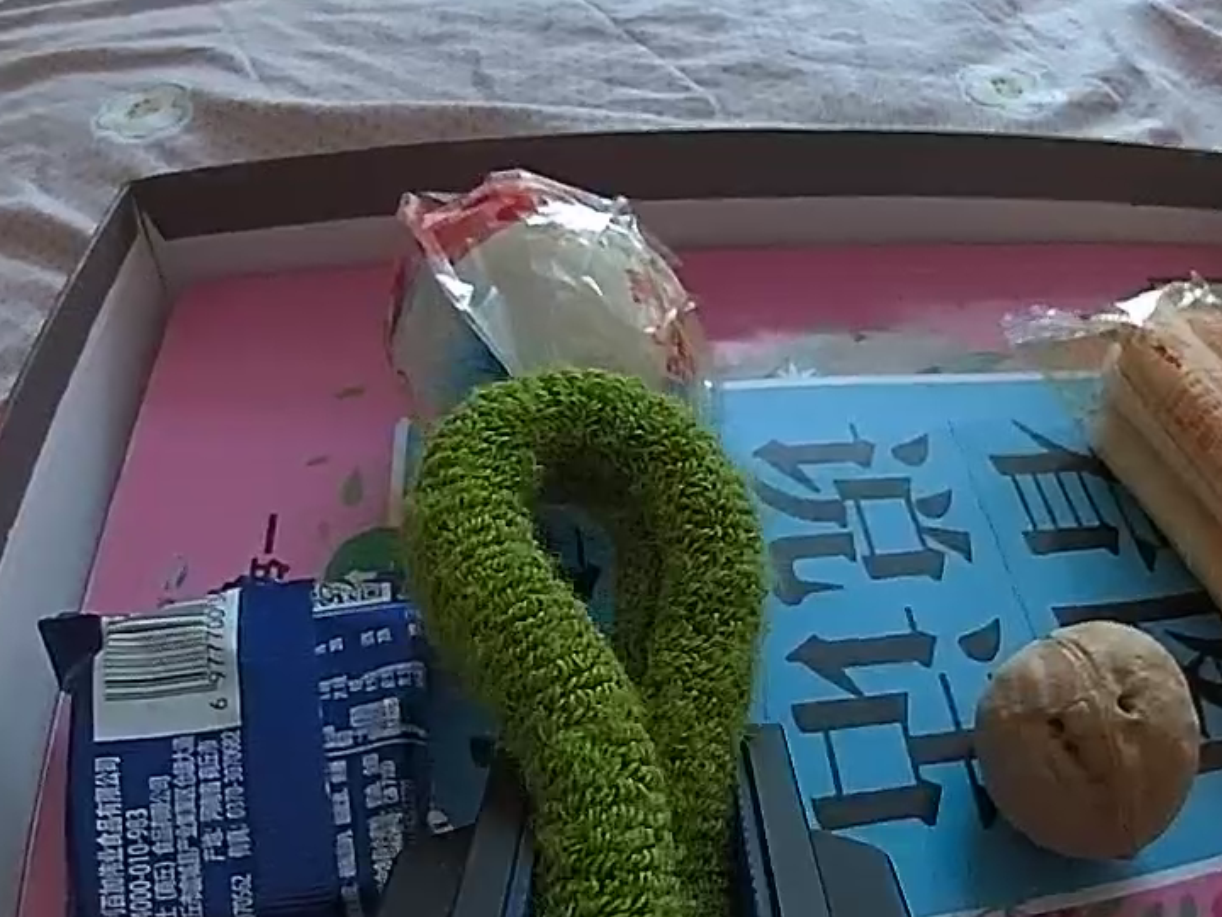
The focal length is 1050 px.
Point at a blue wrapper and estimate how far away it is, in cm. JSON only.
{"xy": [236, 778], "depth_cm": 12.7}
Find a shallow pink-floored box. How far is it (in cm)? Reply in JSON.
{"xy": [262, 405], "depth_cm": 20.9}
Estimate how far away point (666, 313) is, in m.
0.168
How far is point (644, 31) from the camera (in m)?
0.324
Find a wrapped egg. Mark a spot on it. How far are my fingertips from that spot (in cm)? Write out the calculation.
Where the fingertips would meet: pixel (651, 755), depth ≈ 13.1 cm
Wrapped egg: pixel (542, 303), depth ≈ 16.0 cm
Forward = object depth - fingertip depth = 16.0 - 13.1 = 2.9 cm
Right of the fingertips ≈ -1.7 cm
Down from the fingertips ≈ -6.2 cm
Straight-line distance = √(forward² + right² + down²) = √(2.9² + (-1.7)² + (-6.2)²) = 7.1 cm
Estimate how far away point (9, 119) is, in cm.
29.8
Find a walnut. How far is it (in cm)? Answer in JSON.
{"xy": [1085, 736], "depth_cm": 13.1}
